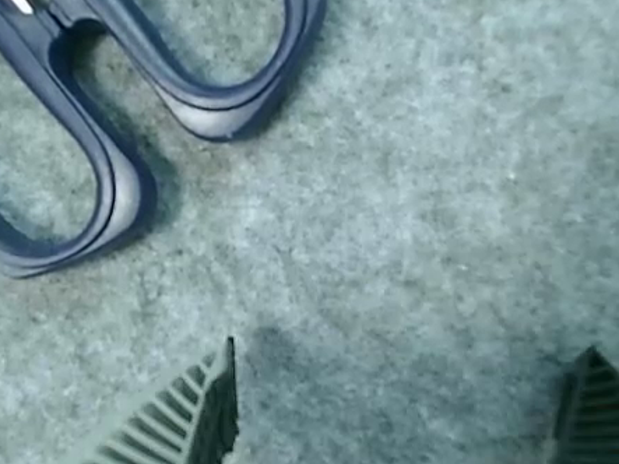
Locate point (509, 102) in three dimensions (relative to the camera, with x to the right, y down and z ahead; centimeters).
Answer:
(3.4, -2.2, 11.0)

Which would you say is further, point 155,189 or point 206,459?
point 155,189

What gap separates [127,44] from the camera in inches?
4.26

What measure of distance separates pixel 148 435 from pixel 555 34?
0.09 metres

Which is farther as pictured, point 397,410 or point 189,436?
point 397,410

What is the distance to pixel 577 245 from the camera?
112mm

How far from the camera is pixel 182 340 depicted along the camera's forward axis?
121 mm

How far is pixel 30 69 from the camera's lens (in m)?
0.11

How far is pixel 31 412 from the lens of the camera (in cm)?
12.7

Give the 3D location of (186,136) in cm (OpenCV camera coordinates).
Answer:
(-2.3, -1.8, 11.7)

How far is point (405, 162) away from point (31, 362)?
0.273 feet

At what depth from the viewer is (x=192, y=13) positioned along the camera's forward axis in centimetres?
11.4

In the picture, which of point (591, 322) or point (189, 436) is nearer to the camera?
point (189, 436)

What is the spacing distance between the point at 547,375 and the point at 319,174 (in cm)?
5.5

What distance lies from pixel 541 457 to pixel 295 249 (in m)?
0.06

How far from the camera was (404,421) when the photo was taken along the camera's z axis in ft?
0.39

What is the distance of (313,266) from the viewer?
0.12 meters

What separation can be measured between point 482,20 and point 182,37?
0.172ft

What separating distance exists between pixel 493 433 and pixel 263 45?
0.08 meters

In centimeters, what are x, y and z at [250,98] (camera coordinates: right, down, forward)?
(-1.0, -2.2, 10.5)

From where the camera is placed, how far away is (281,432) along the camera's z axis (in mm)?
121
